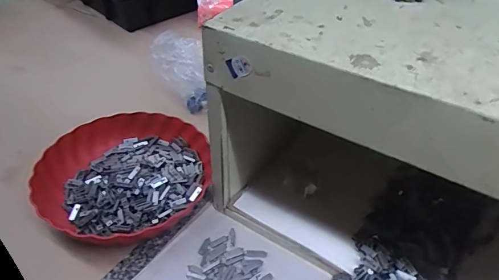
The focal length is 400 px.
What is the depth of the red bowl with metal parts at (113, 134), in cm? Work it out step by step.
Edges: (29, 180), (210, 180)
True size: about 26.3 cm
Size in pixels = 210 - 29 = 181 px
Depth = focal length * true size / size in pixels = 400 * 26.3 / 181 = 58.1 cm
